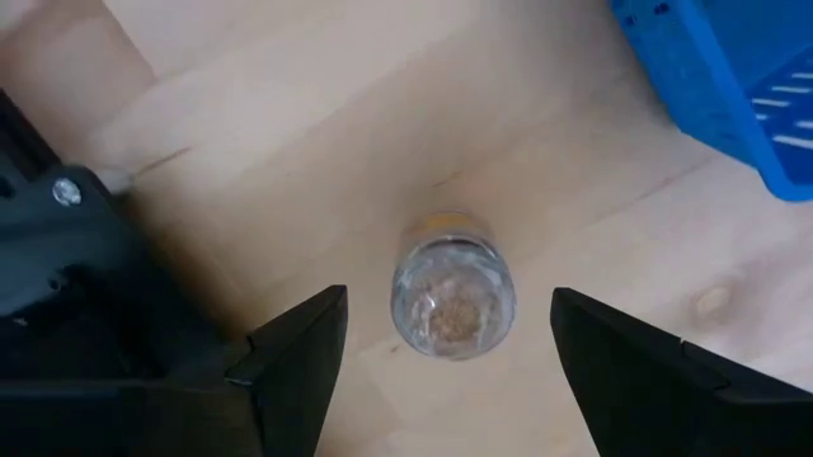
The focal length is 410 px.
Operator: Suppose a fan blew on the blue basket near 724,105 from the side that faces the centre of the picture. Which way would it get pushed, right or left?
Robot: Right.
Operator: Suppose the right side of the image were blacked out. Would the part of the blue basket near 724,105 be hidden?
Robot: Yes.
